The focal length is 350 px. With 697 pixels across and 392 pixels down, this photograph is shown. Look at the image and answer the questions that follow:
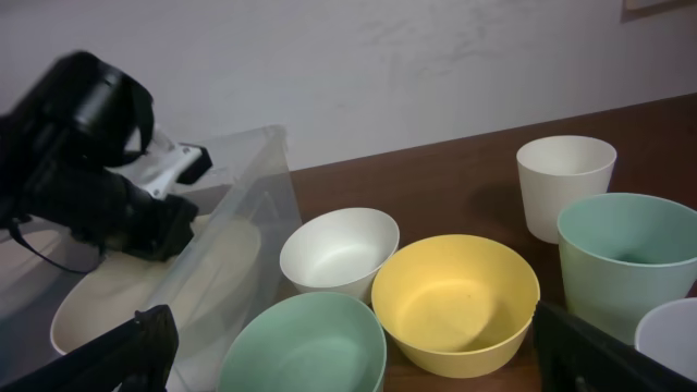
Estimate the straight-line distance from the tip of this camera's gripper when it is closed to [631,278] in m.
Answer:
0.19

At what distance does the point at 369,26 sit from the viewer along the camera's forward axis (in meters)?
0.52

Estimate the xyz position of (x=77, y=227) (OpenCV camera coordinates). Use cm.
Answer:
(-22.3, 2.7, 29.1)

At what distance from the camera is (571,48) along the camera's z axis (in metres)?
0.51

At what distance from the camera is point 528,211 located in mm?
344

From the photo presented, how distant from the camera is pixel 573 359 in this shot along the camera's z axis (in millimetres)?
77

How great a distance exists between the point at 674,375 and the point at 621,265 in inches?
6.65

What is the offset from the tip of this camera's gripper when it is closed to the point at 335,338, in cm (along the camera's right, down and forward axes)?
(-0.8, 8.5, 20.0)

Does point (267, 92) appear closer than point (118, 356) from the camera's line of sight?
No

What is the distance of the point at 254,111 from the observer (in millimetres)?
607

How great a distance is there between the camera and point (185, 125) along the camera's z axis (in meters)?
0.63

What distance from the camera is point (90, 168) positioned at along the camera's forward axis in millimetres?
283

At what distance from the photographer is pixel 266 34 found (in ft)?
1.78

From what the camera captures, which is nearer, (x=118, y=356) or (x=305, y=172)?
(x=118, y=356)

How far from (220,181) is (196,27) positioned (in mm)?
271

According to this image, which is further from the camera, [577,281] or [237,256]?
[237,256]

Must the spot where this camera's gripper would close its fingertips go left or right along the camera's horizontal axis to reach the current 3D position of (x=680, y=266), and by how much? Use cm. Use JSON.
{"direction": "right", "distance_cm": 17.8}

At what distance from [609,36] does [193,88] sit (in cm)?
64.3

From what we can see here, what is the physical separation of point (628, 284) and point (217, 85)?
1.937ft

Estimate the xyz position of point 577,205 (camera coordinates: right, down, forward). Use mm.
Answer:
(168, 8, 254)

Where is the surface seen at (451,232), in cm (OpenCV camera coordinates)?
(11.9, 4.2, 39.6)

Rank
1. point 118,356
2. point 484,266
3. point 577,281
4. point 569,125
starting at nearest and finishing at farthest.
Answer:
1. point 118,356
2. point 577,281
3. point 484,266
4. point 569,125

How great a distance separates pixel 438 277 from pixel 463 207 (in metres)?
0.14

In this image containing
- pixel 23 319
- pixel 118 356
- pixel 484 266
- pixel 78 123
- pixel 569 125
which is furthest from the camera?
pixel 569 125

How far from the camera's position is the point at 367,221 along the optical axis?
0.39 metres

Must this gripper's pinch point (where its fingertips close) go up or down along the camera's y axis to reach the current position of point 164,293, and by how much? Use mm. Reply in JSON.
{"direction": "down", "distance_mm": 25}

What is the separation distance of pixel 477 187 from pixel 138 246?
39.2cm
